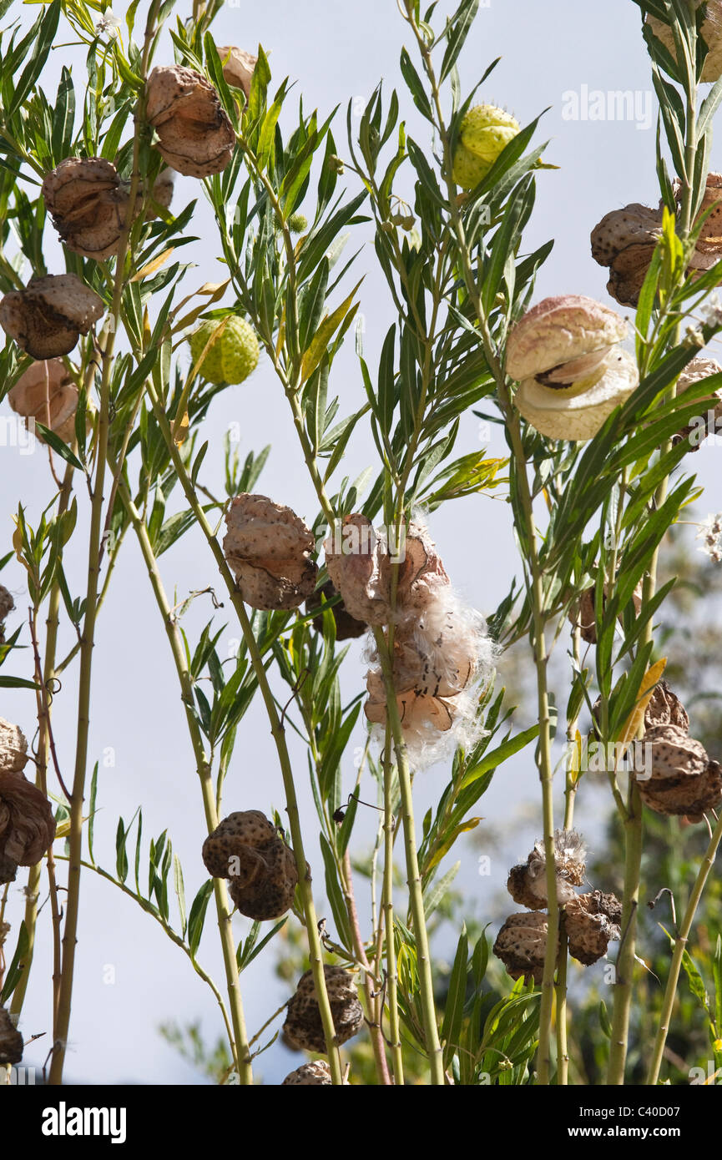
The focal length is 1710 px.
Prompt: Estimate the split open seed pod located at (570,365)'s real width, not how big it looks in the image.
Response: I'd say 6.1 cm.

Prompt: In this picture, how far from the camera is the yellowing leaf located at (641,702)?
Response: Approximately 86.0 cm.

Prompt: Give me the depth of the green stem located at (535,564).
Response: Roughly 82.7 cm.

